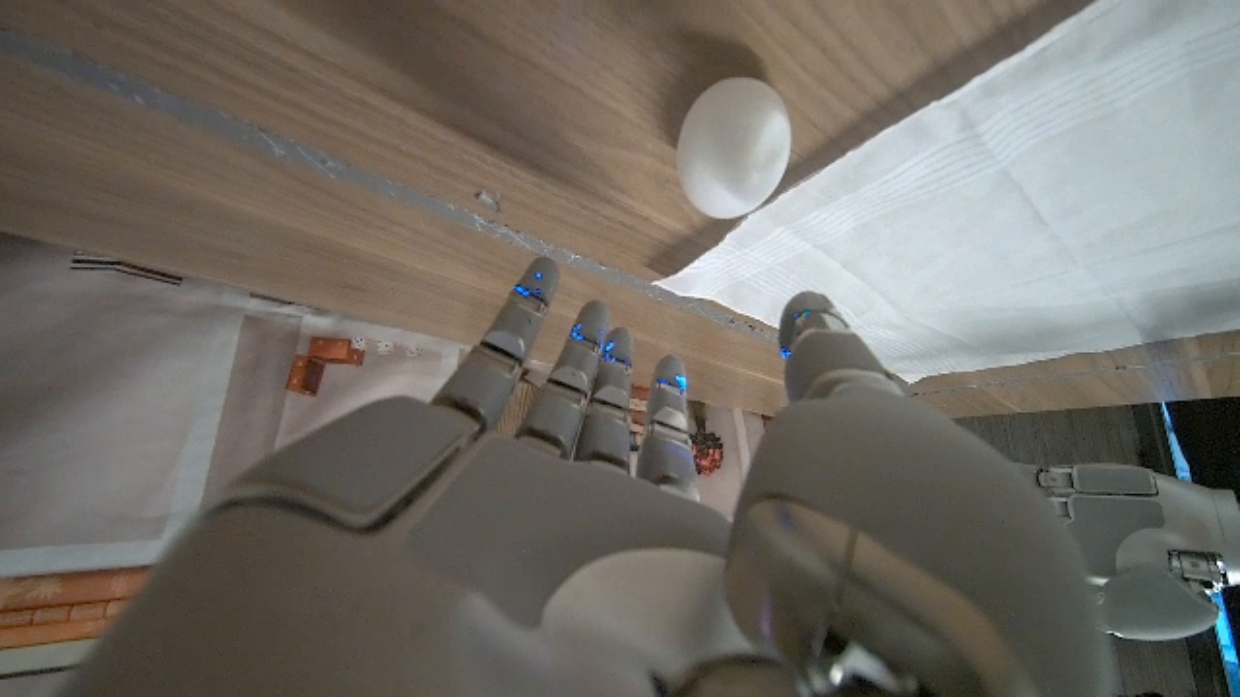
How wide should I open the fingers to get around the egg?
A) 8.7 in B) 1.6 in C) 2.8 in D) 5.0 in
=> B) 1.6 in
